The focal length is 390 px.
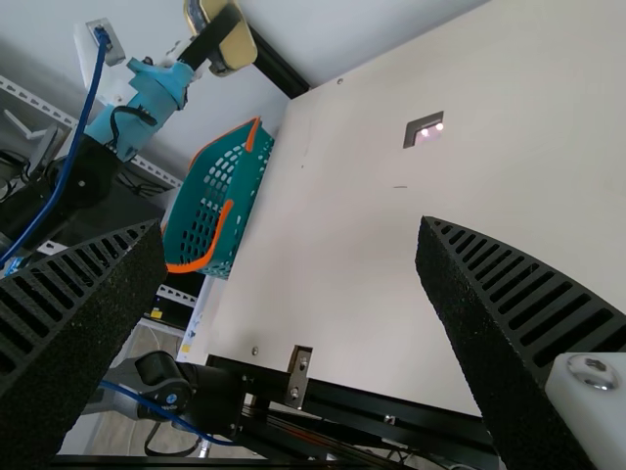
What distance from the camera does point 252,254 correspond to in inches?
29.70

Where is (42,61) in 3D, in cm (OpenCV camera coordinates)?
(-78.3, -50.1, 109.7)

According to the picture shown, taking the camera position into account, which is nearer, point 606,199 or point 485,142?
point 606,199

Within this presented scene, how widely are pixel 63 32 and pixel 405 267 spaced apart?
105.4 centimetres

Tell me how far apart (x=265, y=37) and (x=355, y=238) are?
1.670 feet

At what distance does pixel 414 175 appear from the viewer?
553 mm

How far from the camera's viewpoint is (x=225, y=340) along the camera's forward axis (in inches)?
27.30

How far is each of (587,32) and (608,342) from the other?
1.782 feet

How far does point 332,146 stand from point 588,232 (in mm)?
456

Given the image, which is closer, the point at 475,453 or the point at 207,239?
the point at 475,453

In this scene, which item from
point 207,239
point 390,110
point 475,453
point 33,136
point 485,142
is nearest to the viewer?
point 475,453

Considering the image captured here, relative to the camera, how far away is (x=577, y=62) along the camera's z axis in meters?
0.450

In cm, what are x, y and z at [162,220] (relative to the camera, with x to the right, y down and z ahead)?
(-55.2, -5.1, 140.0)

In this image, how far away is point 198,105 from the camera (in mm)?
1123

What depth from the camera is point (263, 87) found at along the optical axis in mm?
987

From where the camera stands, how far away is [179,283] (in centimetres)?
143.9

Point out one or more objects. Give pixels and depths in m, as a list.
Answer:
- basket (245, 186): 0.820 m

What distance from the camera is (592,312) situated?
7.1cm
